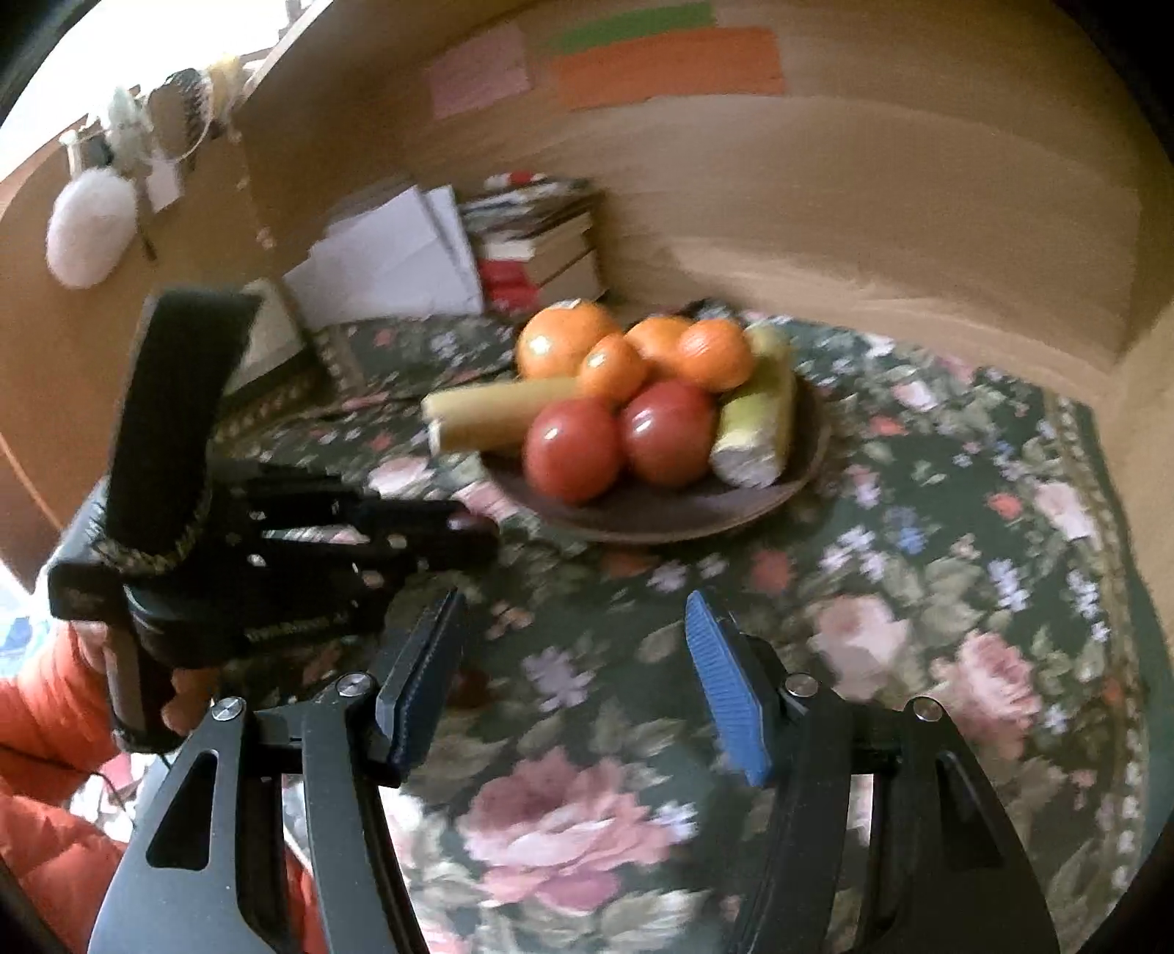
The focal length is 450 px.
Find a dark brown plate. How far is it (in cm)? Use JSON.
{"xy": [633, 511], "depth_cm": 20.6}
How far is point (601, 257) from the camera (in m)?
0.419
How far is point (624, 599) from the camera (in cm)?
17.7
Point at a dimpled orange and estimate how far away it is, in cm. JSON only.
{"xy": [556, 339], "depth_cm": 25.0}
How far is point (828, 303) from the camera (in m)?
0.314
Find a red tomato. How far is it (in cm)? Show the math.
Pixel: (572, 455)
Edge pixels: (561, 401), (581, 503)
Span in pixels = sqrt((581 - 561)^2 + (503 - 401)^2) = 104 px
Actual span: about 4.6 cm
Depth = focal length * actual span / span in pixels = 450 * 4.6 / 104 = 19.9 cm
